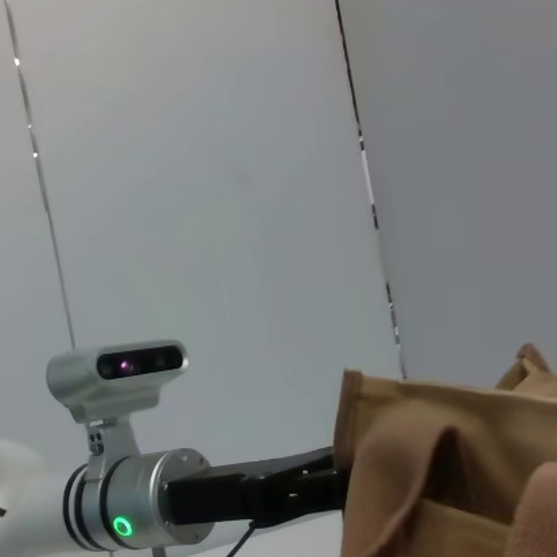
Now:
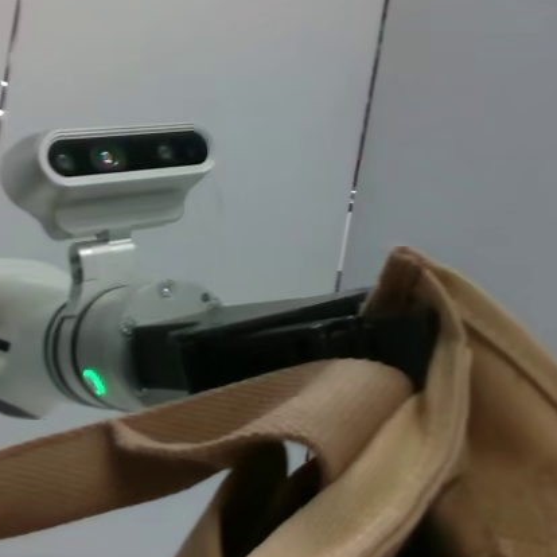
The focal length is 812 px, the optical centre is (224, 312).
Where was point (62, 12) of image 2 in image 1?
[57, 78]
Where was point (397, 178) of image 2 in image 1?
[391, 102]
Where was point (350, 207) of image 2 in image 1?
[360, 144]
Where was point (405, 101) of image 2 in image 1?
[373, 34]
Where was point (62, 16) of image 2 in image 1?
[58, 82]
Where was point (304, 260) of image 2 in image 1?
[337, 205]
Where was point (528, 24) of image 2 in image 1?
out of view
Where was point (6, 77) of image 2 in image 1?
[33, 150]
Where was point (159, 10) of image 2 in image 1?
[134, 43]
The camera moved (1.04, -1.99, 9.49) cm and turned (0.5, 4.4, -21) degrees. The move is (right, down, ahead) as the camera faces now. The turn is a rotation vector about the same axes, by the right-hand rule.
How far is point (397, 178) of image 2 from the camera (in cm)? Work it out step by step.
Match in image 1: (391, 102)
Lens distortion: small
With the camera's turn undone = (391, 102) rotated by (-0.5, -4.4, 21) degrees = (389, 174)
Shift in x = 389 - 397 = -8 px, too small to triangulate
Estimated depth ≈ 87.7 cm
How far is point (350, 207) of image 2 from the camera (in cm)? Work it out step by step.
Match in image 1: (360, 144)
Lens distortion: small
With the camera's turn undone = (360, 144) rotated by (-0.5, -4.4, 21) degrees = (347, 201)
Shift in y = 201 - 207 = -6 px, too small to triangulate
Estimated depth ≈ 94.5 cm
